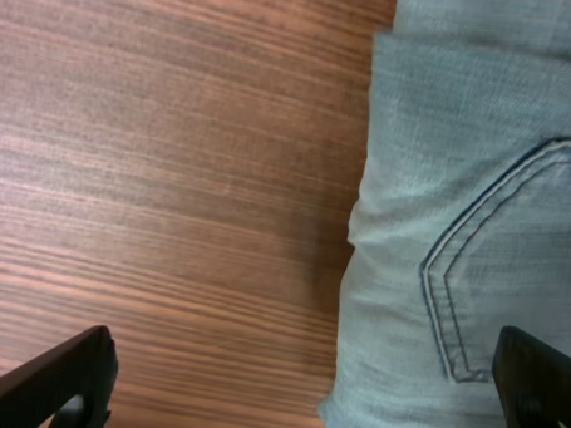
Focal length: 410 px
From the hand's current position, the denim is to the right.
